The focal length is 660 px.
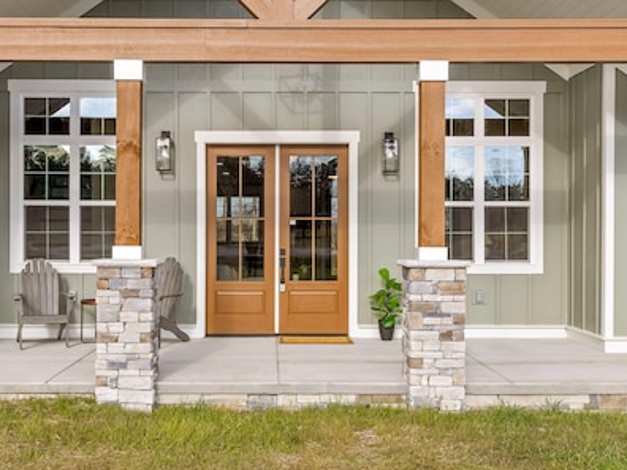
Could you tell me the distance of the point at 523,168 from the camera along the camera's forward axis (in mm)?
7497

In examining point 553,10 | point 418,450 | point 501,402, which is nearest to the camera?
point 418,450

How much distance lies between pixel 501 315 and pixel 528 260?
27.1 inches

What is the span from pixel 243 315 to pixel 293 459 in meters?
3.40

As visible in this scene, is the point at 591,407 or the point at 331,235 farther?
the point at 331,235

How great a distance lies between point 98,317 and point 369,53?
9.32 ft

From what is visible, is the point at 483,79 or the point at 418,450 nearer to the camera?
the point at 418,450

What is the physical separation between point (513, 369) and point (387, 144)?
2.79m

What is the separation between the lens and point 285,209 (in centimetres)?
735

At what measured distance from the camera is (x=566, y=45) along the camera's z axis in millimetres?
5084

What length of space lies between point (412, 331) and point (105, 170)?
160 inches

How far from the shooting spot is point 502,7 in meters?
7.02

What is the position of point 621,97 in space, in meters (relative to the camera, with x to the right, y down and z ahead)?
(3.08, -1.38, 6.79)

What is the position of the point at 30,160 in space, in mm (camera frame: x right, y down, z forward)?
(-3152, -830, 7172)

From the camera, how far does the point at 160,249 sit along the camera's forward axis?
7268 millimetres

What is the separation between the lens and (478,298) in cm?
742

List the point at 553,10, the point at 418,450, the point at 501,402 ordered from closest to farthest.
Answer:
the point at 418,450 < the point at 501,402 < the point at 553,10

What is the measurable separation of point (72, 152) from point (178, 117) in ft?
4.11

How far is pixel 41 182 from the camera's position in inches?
283

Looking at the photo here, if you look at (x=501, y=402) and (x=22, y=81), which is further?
(x=22, y=81)

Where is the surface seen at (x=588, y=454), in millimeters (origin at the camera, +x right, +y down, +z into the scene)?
(1695, 1362, 4184)

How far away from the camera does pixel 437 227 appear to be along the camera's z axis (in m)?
5.04

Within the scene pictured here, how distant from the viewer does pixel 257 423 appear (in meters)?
4.61
